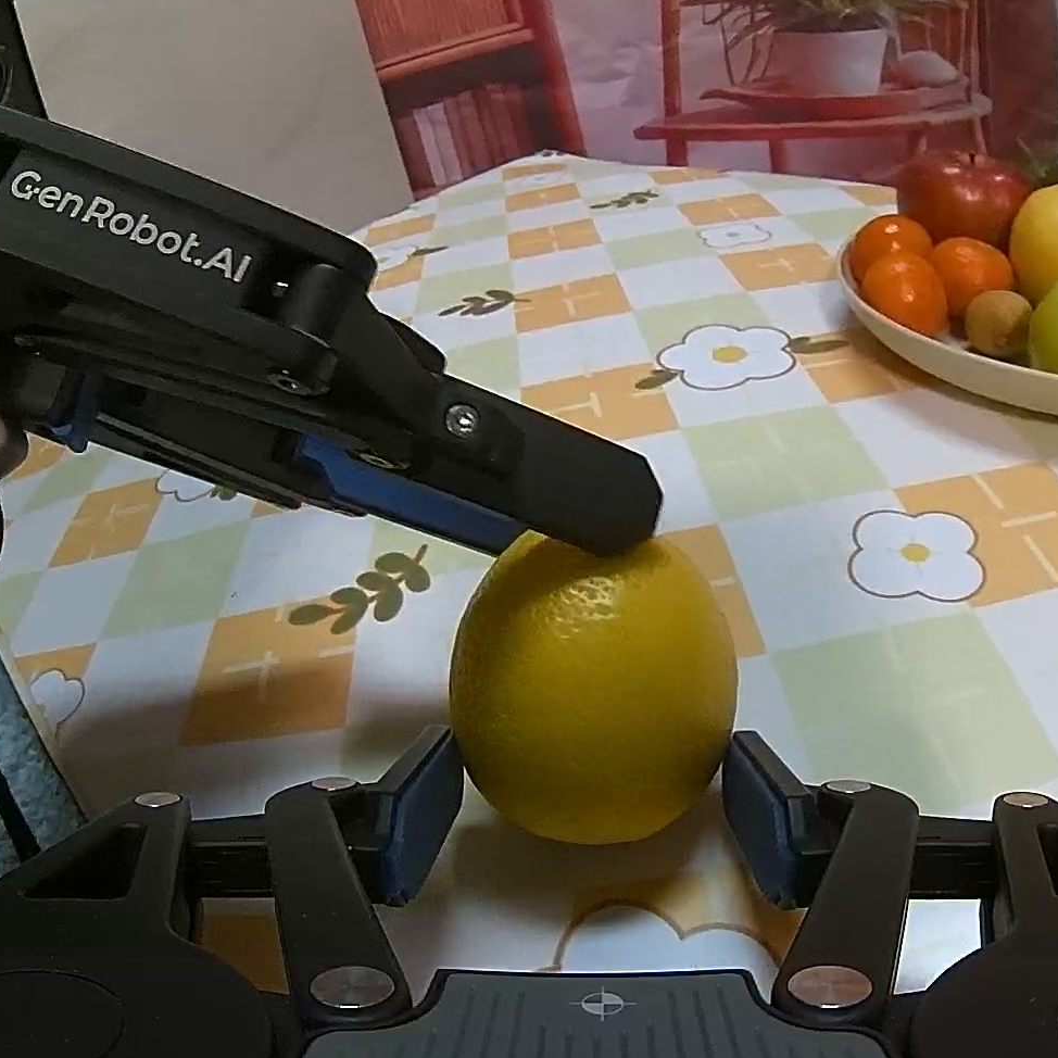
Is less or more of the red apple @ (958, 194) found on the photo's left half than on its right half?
less
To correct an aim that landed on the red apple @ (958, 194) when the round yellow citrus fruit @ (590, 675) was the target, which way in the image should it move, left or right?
left
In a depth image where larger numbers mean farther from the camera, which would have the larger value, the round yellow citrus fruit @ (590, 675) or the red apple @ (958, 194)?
the red apple
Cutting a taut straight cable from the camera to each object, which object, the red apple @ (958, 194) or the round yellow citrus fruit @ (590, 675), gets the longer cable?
the red apple
